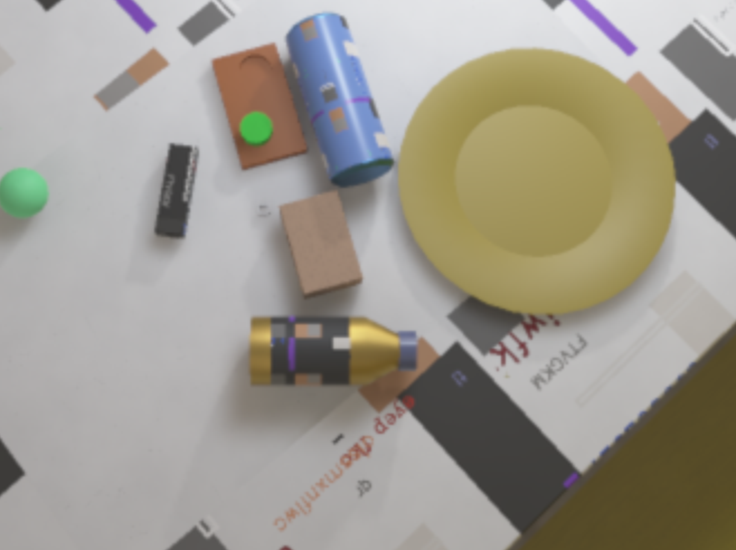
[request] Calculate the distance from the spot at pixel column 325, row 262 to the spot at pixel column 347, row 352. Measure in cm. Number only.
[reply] 7.6
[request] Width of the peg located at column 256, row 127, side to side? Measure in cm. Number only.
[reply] 2.6
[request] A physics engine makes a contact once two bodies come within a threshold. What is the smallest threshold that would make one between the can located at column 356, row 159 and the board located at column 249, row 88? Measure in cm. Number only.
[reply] 1.1
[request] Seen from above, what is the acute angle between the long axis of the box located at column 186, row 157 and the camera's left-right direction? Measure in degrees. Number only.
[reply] 83
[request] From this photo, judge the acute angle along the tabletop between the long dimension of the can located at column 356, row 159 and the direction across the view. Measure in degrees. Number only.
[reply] 72
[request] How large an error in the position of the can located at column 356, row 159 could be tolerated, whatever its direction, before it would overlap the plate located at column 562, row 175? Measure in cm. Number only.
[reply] 0.6
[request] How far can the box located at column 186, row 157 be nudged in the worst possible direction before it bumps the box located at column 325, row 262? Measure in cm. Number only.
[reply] 7.3
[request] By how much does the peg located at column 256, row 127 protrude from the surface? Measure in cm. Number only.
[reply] 1.0
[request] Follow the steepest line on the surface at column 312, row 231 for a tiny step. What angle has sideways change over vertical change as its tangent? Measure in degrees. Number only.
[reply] 90
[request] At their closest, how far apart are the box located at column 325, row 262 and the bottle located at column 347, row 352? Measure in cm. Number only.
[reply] 1.7
